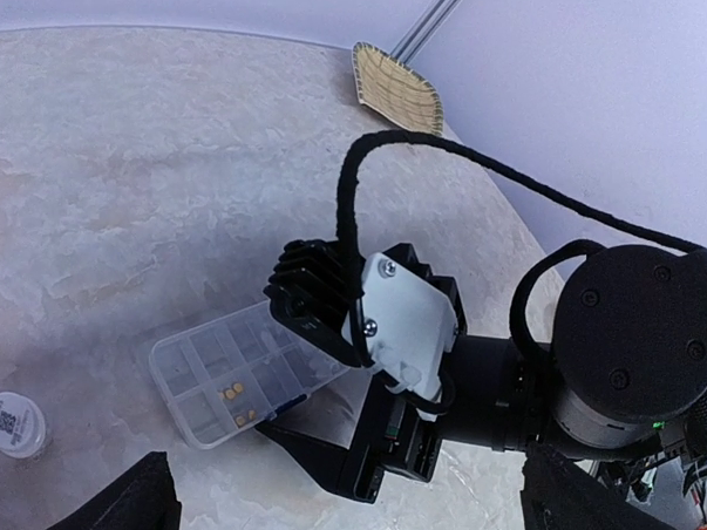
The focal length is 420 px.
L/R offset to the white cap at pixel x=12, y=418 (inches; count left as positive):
5.5
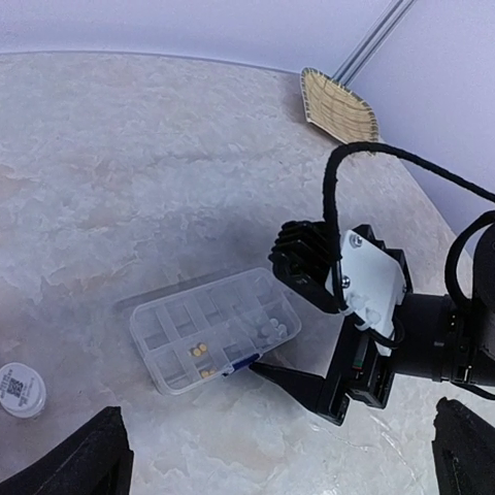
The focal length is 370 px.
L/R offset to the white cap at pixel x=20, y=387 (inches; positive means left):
5.1
